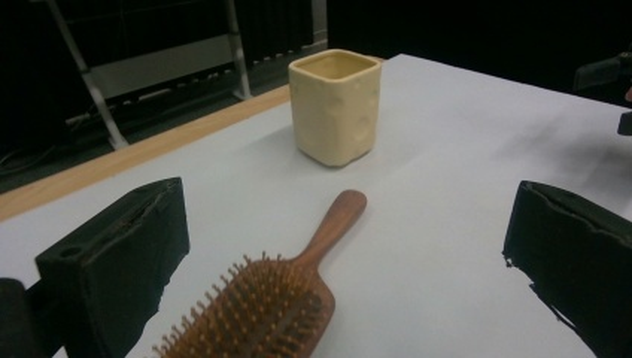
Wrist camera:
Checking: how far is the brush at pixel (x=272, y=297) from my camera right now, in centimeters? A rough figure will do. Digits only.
23
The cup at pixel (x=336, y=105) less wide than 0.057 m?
No
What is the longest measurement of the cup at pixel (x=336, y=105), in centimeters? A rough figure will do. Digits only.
14
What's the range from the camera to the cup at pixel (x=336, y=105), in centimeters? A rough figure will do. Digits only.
33
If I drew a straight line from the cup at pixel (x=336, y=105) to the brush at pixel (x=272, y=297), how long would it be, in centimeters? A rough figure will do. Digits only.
20
